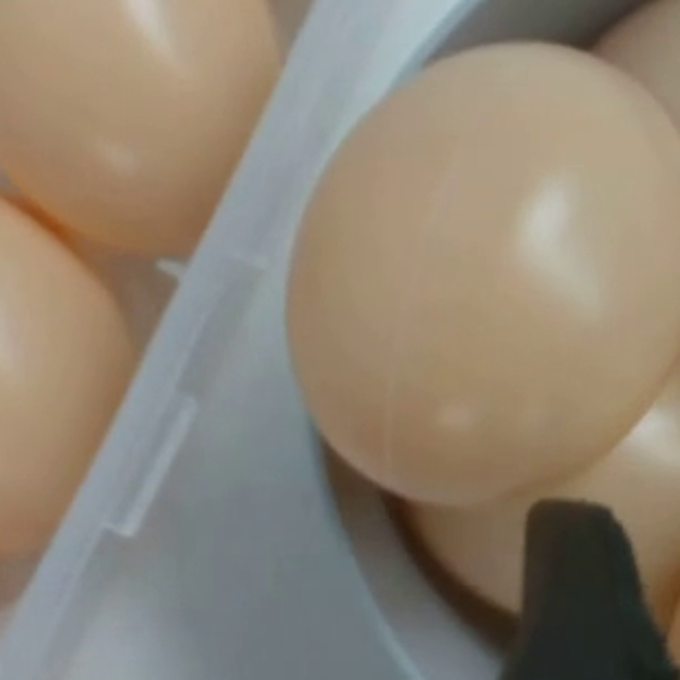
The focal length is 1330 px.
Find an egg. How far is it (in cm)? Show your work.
Pixel: (496, 267)
Edge pixels: (381, 487), (611, 66)
Apparent size = sqrt((611 - 381)^2 + (487 - 66)^2) = 480 px
True size ≈ 5.2 cm
Depth = focal length * true size / apparent size = 1330 * 5.2 / 480 = 14.4 cm
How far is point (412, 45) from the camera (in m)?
0.21
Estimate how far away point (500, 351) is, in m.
0.13
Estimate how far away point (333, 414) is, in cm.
14.0
